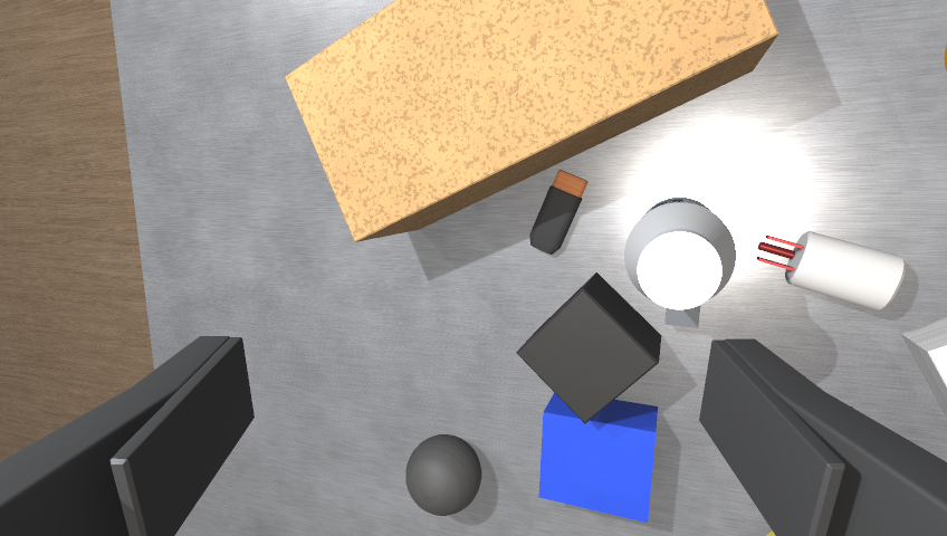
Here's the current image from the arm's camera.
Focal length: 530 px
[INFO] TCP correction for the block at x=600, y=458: Right 8 centimetres, then down 16 centimetres.
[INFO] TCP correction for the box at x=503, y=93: Right 1 centimetre, then up 5 centimetres.
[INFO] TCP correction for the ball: Left 2 centimetres, then down 19 centimetres.
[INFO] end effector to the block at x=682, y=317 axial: 20 centimetres.
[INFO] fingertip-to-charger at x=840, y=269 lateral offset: Right 19 centimetres.
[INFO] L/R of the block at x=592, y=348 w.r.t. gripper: Right.
